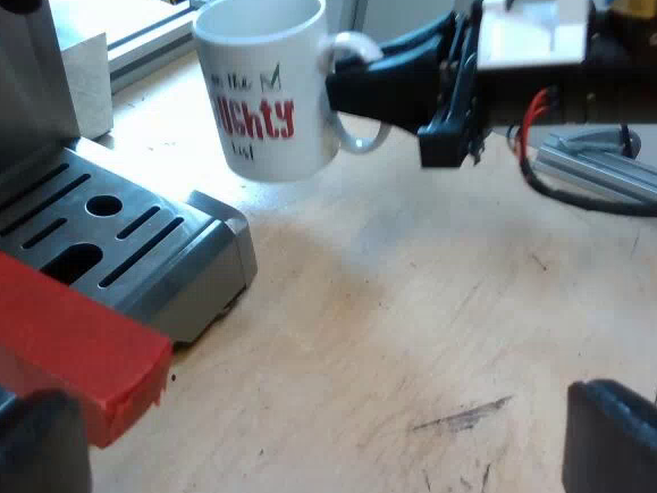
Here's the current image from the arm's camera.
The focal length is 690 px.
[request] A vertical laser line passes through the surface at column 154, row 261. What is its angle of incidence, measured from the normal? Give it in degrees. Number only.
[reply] 3
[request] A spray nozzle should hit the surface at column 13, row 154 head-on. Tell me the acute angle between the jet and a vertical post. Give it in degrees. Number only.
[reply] 87
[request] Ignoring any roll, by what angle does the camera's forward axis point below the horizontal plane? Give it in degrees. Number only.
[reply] 40
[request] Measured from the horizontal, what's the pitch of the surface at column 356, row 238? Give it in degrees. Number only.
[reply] 0
